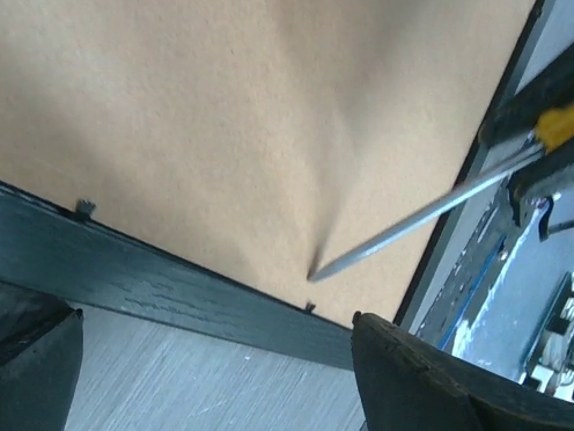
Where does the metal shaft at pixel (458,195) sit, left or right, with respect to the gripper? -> Right
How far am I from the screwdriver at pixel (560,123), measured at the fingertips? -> 11.9 centimeters
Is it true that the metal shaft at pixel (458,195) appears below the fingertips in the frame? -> No
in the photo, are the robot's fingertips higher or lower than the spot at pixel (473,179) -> Lower
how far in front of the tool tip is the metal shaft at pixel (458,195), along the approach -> 4.2 centimeters
